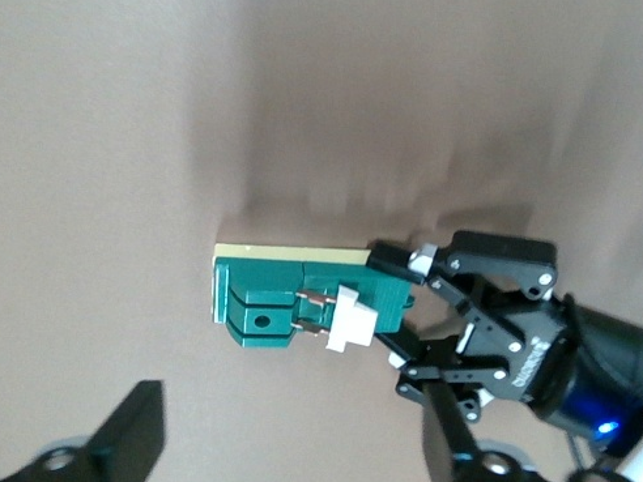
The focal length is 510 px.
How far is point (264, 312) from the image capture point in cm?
28.5

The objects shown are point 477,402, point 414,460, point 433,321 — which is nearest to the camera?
point 477,402

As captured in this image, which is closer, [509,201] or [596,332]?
[596,332]

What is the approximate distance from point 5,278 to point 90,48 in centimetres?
15.1

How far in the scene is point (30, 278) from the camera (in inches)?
12.14

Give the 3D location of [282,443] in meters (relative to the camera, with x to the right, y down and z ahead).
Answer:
(-0.030, 0.159, 0.404)

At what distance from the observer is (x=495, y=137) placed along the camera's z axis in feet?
0.980

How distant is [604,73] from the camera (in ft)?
0.939

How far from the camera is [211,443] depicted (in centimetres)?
39.5

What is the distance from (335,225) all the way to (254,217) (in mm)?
50

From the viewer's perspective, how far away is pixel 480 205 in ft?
1.052

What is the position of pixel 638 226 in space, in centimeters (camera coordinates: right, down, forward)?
(21.9, -1.0, 34.3)

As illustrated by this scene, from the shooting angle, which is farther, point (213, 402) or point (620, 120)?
point (213, 402)

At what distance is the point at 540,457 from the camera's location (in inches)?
17.87

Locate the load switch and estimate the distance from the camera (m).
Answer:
(354,320), 0.294 m

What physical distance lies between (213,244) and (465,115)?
6.66 inches

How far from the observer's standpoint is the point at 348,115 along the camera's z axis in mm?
282

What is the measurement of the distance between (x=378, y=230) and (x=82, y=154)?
17.7 centimetres
